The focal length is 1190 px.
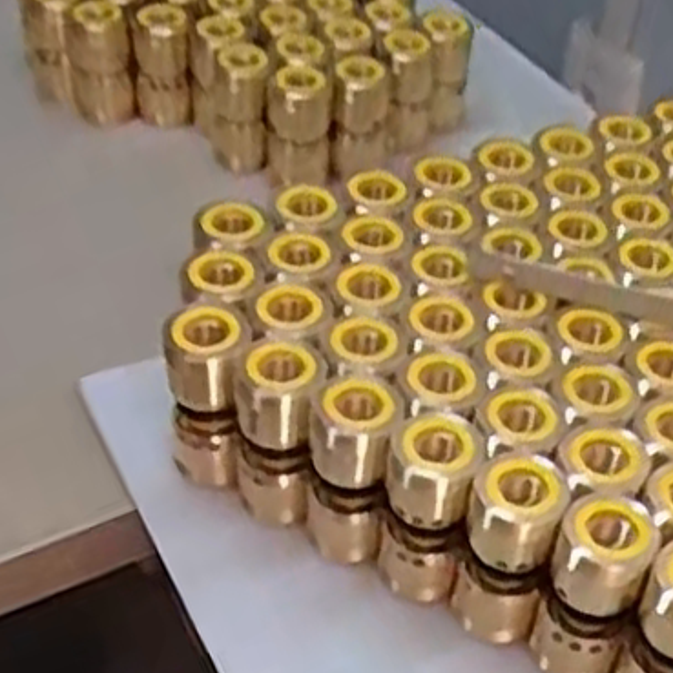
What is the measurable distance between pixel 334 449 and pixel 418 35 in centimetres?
42.4

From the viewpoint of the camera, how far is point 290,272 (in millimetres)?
607

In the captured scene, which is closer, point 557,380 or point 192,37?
point 557,380

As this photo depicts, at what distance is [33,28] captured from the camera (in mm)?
878

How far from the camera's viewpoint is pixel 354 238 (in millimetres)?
624

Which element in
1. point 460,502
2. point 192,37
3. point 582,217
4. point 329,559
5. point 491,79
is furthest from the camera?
point 491,79

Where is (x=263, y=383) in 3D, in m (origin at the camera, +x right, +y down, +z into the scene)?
(-0.033, 0.022, 0.546)

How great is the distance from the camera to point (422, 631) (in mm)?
547

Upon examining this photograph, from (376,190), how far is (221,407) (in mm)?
160

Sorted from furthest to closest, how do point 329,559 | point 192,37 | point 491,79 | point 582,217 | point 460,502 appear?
point 491,79
point 192,37
point 582,217
point 329,559
point 460,502

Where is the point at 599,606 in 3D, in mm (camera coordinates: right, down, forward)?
(110, 113, 485)

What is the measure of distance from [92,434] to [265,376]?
176 millimetres

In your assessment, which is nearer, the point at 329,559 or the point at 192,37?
the point at 329,559

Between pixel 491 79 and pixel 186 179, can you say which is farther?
pixel 491 79

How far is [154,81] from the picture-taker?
87.2cm

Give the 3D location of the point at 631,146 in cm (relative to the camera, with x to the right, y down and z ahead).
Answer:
(17.6, -11.2, 71.4)

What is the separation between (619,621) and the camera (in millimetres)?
504

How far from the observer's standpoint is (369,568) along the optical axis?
57.1cm

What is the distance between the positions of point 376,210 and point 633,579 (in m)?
0.26

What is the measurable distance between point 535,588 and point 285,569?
0.12 meters

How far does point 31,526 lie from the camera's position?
0.58 m

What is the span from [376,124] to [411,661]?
428 mm

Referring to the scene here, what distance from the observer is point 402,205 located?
2.136 feet
